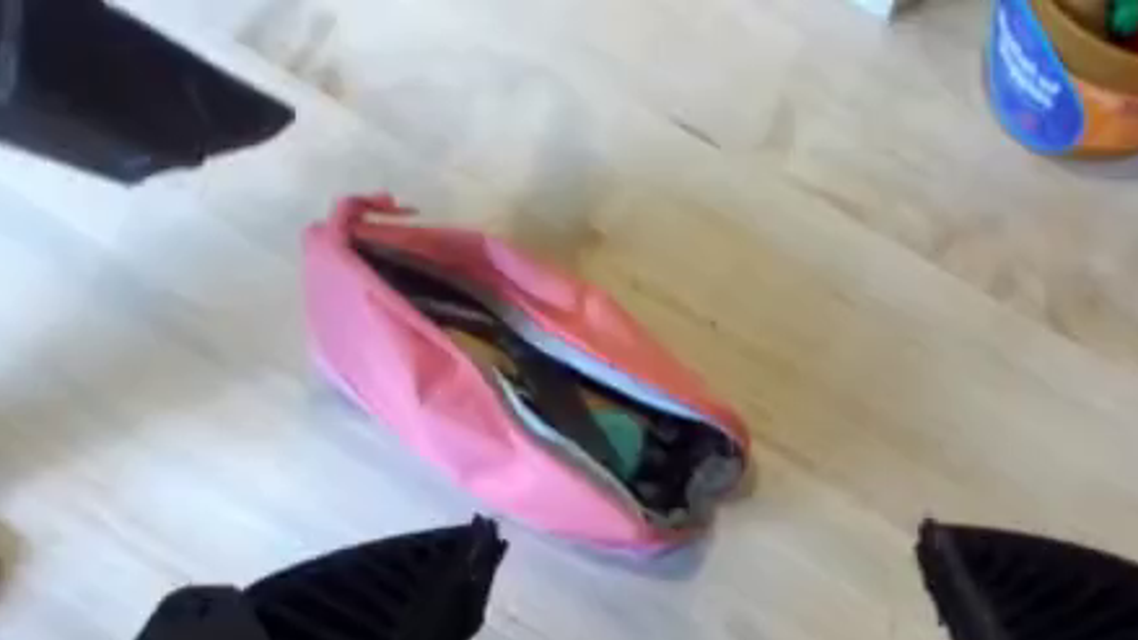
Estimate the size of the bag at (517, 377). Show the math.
Real size ≈ 22.1 cm
Edges: (316, 223), (707, 523)
Size in pixels = sqrt((707 - 316)^2 + (523 - 223)^2) = 493 px
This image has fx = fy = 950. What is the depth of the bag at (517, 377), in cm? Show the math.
Depth = focal length * real size / size in pixels = 950 * 22.1 / 493 = 42.6 cm
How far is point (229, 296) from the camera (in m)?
0.498
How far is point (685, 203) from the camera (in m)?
0.520
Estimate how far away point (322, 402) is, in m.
0.483
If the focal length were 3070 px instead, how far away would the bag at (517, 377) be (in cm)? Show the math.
Depth = focal length * real size / size in pixels = 3070 * 22.1 / 493 = 137.6 cm
